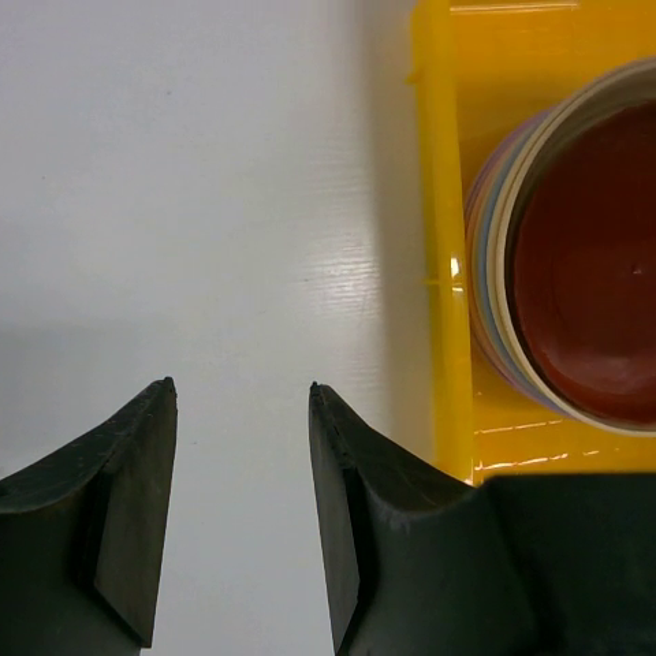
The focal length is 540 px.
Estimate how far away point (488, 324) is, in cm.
29.7
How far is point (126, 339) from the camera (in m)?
0.336
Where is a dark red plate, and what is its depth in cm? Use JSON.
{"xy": [607, 258], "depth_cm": 29.3}
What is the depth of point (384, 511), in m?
0.060
